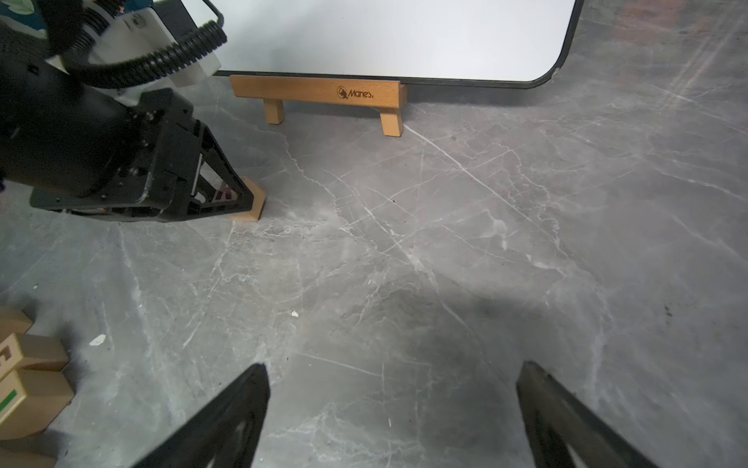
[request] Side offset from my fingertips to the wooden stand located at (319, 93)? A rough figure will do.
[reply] left: 0.07 meters
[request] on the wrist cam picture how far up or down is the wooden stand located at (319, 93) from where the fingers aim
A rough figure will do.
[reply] up: 0.08 meters
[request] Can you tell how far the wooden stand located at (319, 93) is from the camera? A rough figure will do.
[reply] roughly 0.25 meters
